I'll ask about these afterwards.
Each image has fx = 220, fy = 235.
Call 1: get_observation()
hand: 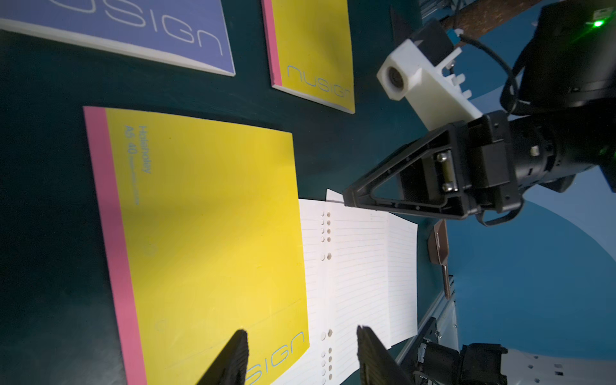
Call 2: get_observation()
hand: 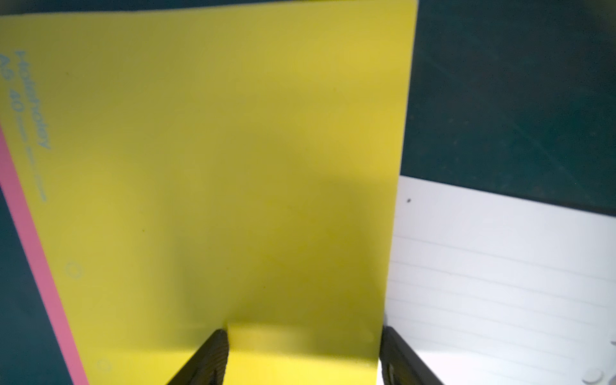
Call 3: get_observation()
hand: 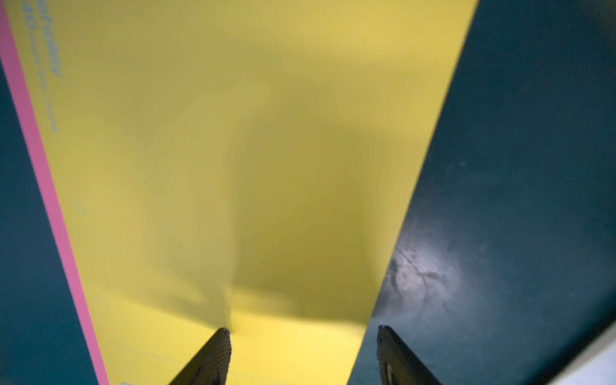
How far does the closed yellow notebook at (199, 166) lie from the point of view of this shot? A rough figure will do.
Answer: 9 cm
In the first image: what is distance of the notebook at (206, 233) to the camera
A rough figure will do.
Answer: 16 cm
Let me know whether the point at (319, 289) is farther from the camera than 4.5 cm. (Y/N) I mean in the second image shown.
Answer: Y
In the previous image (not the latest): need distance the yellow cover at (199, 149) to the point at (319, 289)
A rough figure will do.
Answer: 7 cm
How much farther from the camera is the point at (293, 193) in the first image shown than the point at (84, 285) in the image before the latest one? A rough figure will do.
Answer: 12 cm
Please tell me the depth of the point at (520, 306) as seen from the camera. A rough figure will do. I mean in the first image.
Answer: 55 cm
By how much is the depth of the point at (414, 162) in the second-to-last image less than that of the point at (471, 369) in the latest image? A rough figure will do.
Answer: 3 cm
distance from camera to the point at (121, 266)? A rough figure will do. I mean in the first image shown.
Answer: 13 cm
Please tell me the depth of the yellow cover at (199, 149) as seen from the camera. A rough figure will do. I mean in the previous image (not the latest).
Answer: 8 cm
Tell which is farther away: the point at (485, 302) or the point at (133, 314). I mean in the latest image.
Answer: the point at (133, 314)
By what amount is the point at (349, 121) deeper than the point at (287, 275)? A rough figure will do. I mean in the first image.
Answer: 9 cm
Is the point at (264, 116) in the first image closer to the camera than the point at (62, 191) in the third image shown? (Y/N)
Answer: N
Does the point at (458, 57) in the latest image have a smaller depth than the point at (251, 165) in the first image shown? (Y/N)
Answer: Y
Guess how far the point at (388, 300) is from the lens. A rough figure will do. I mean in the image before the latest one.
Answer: 9 cm
